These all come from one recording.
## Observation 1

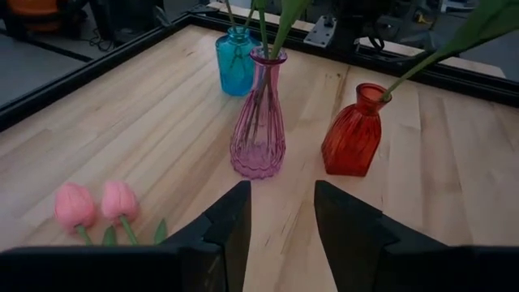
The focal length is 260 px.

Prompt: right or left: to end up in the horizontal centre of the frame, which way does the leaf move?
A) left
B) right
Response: B) right

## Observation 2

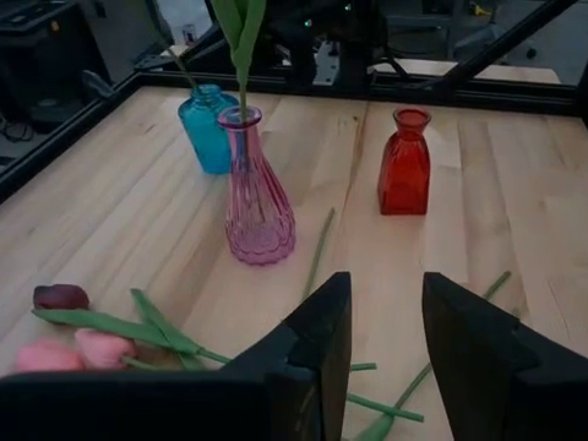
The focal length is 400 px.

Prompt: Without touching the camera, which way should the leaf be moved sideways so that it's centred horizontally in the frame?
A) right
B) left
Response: A) right

